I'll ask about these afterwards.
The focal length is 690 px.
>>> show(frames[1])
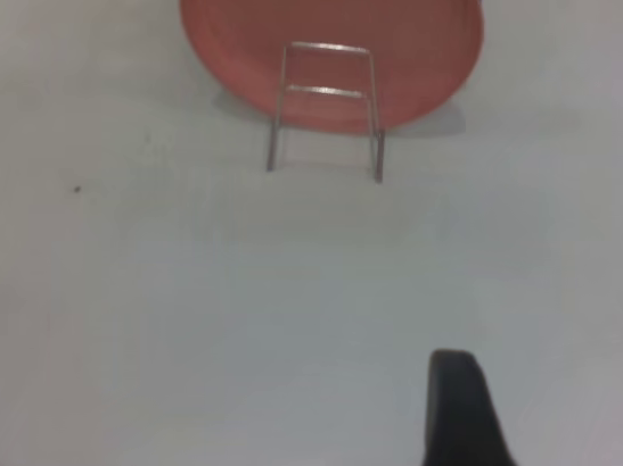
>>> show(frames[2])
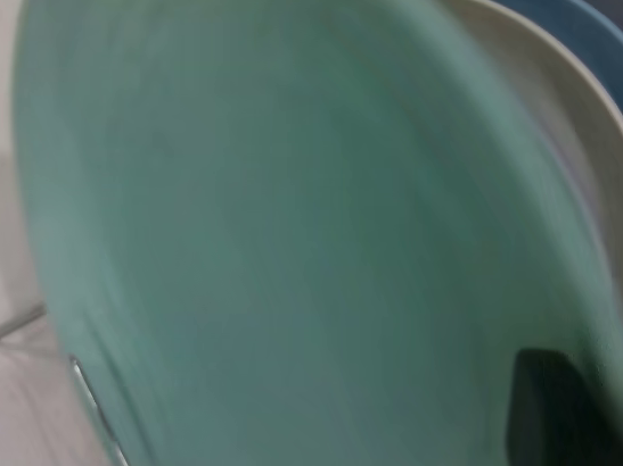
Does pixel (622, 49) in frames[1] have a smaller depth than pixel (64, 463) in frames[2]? No.
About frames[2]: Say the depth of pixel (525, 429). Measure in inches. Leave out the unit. 4.5
